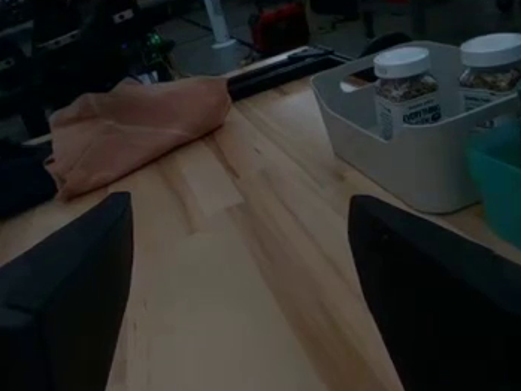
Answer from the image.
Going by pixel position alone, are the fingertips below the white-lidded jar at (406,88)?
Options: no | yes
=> yes
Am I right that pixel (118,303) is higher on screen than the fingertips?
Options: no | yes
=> no
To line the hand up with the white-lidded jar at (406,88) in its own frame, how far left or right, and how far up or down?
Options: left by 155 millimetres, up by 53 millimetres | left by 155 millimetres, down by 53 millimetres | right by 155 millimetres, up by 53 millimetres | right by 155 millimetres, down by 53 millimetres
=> right by 155 millimetres, down by 53 millimetres
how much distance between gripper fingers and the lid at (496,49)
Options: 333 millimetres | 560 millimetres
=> 333 millimetres
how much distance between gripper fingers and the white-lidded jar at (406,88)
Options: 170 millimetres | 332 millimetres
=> 332 millimetres
